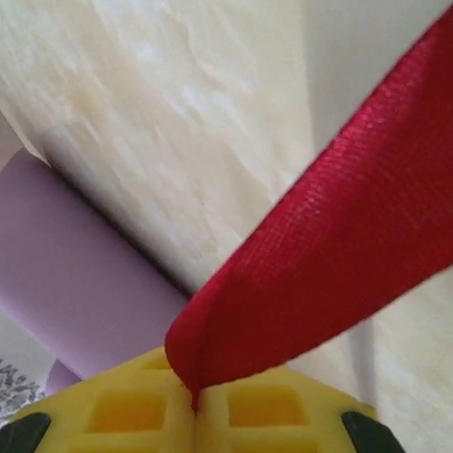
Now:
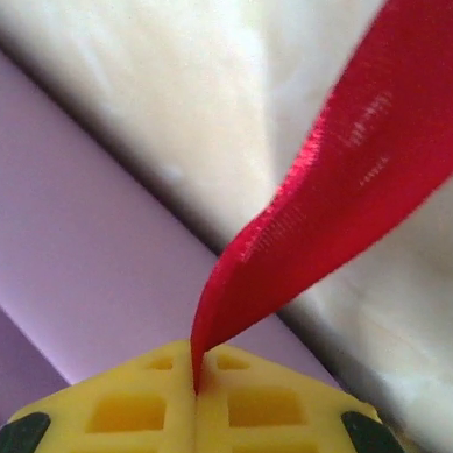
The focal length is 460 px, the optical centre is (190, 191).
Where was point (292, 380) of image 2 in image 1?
on the gripper
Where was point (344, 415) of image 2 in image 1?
on the gripper
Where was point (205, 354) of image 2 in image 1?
on the gripper
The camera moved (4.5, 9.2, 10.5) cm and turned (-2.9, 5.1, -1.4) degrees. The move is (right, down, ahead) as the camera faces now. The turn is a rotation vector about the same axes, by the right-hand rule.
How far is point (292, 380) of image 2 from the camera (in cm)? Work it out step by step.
In image 1: it moves with the camera, so can't triangulate
Estimated depth ~ 7.3 cm
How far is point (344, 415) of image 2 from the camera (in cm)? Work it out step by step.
In image 1: it moves with the camera, so can't triangulate
Estimated depth ~ 6.3 cm
